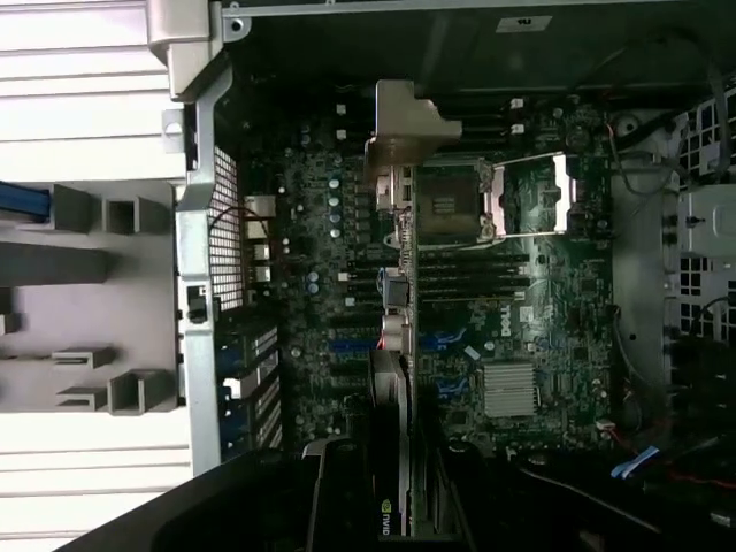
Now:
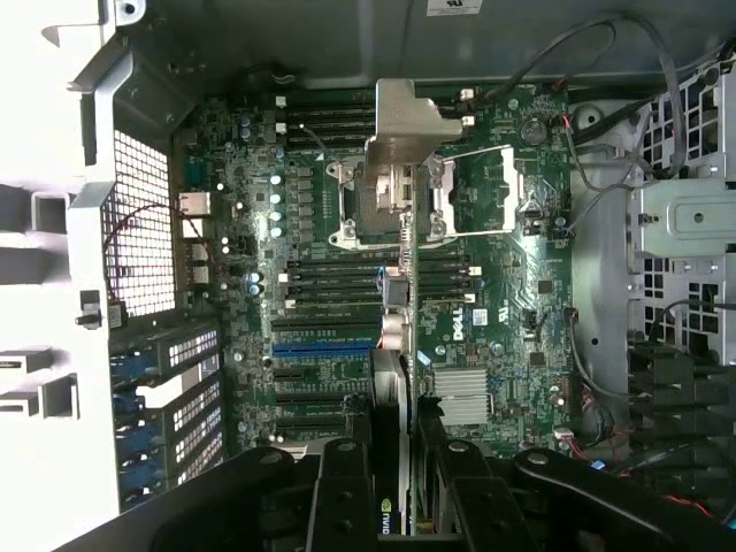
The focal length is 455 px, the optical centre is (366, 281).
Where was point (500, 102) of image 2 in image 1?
[544, 111]
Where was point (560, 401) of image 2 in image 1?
[603, 394]
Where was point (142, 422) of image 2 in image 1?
[228, 412]
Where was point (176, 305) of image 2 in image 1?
[243, 302]
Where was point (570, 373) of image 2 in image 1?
[611, 367]
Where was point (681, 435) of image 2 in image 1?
[726, 423]
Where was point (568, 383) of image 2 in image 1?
[609, 376]
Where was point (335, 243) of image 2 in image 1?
[389, 244]
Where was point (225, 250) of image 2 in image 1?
[286, 250]
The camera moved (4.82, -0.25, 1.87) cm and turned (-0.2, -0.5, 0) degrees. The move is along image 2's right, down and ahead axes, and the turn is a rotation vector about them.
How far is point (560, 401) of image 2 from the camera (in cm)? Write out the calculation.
Same point in image 1: (603, 394)
Lens distortion: small
Without the rotation = (603, 394) rotated by (0.2, 0.5, 0) degrees = (608, 393)
Disparity in x = 608 - 560 = 48 px
Pixels from centre = 608 - 366 = 242 px
Depth = (focal length · move right - pixels from centre · move ahead) / disparity = (455 · 4.82 - 242 · 1.87) / 48 = (2193.1 - 452.54) / 48 = 1740.56 / 48 = 36.3 cm
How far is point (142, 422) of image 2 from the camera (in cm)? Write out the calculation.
Same point in image 1: (228, 412)
Lens distortion: small
Without the rotation = (228, 412) rotated by (0.2, 0.5, 0) degrees = (232, 410)
Disparity in x = 232 - 142 = 90 px
Pixels from centre = 232 - 366 = -134 px
Depth = (focal length · move right - pixels from centre · move ahead) / disparity = (455 · 4.82 - (-134) · 1.87) / 90 = (2193.1 - (-250.58)) / 90 = 2443.68 / 90 = 27.2 cm
